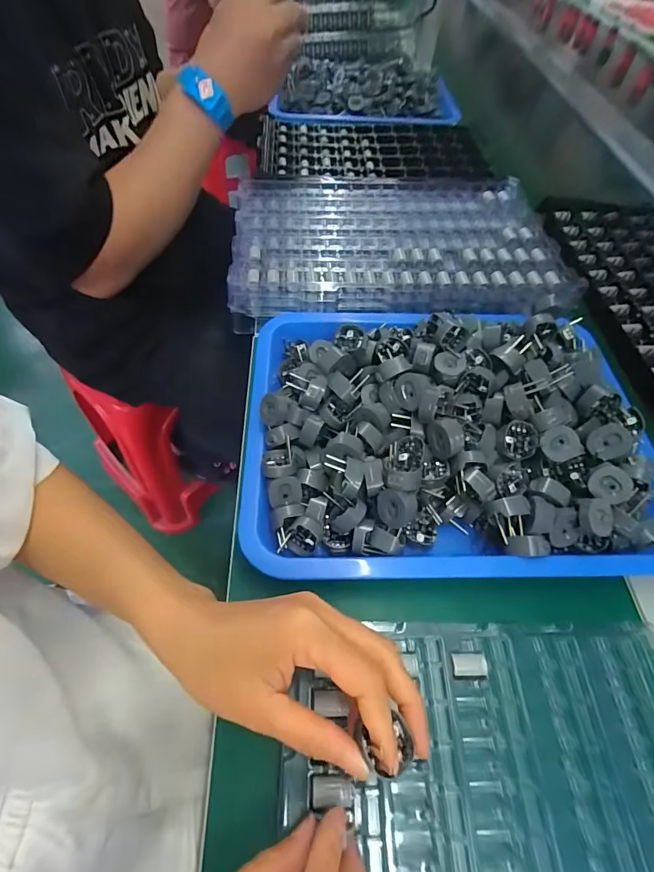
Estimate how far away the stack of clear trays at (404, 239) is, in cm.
48.4
